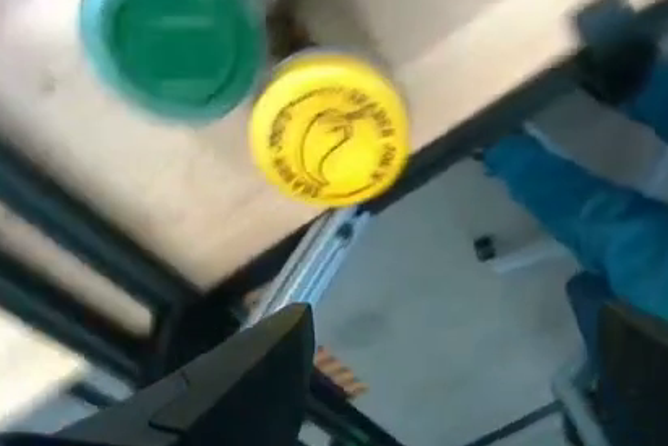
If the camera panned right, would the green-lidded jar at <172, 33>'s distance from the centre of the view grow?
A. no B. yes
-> B.
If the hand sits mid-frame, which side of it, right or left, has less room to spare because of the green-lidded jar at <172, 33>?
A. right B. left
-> B.
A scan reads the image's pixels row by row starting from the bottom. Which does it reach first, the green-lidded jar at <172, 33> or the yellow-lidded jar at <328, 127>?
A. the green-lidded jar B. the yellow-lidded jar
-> B.
